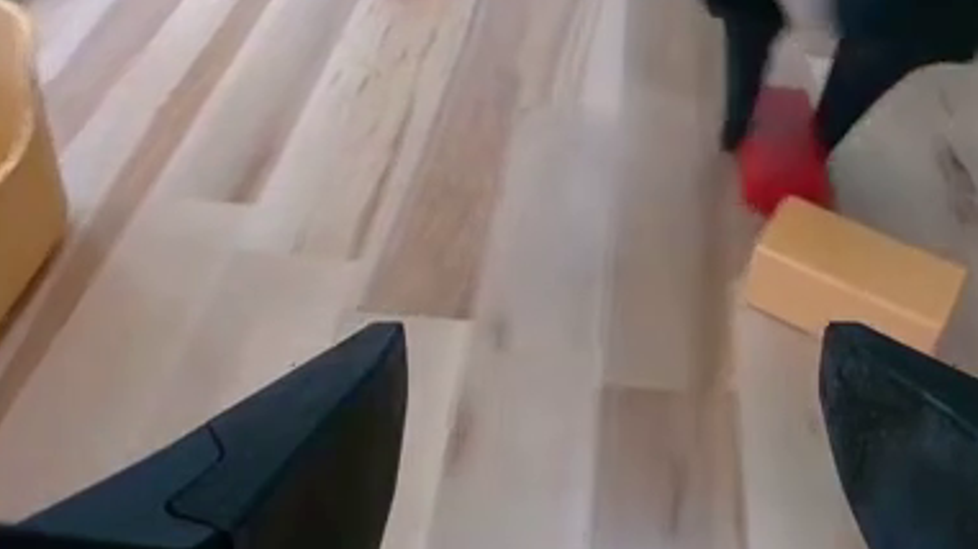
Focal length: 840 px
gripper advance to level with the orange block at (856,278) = 0.14 m
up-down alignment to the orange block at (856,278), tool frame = down: 0.05 m
